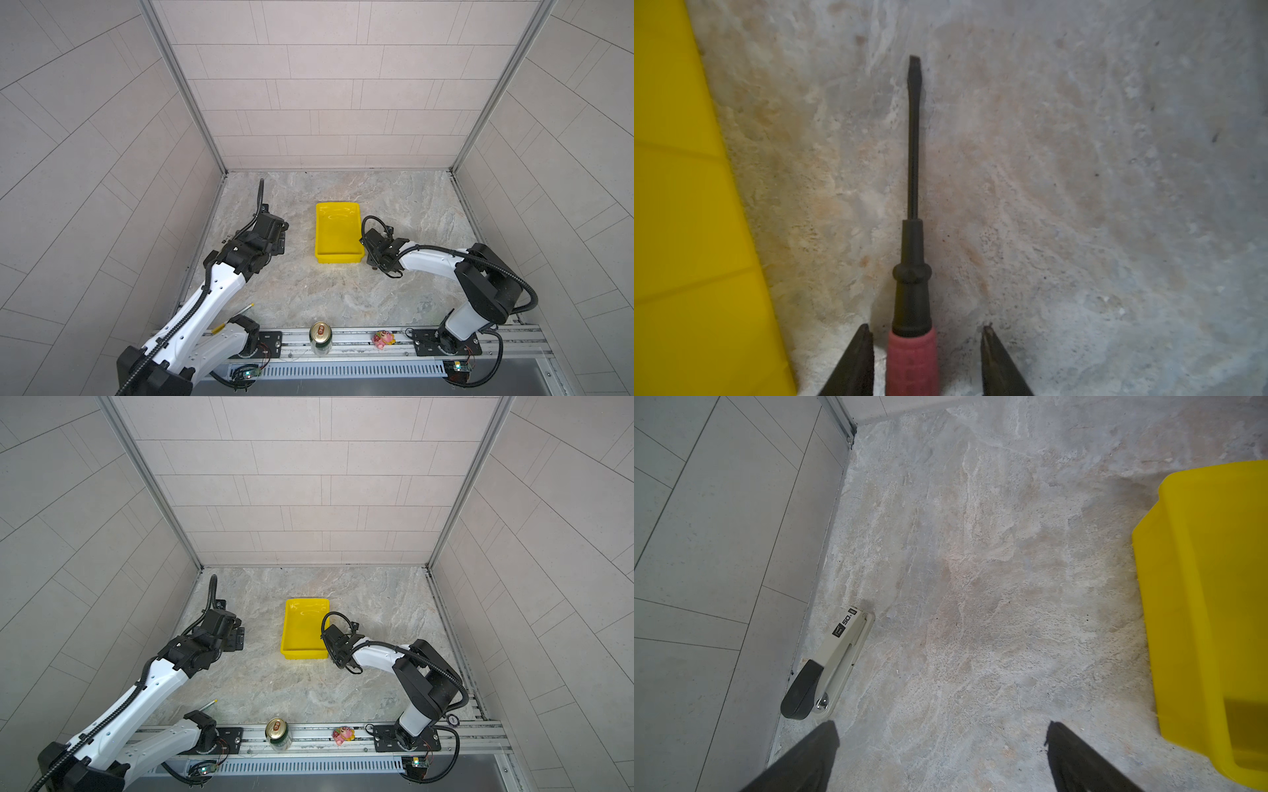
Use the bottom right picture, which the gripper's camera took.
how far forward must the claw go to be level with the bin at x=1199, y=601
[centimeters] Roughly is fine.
About 9 cm along the axis.
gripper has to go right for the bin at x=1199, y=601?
yep
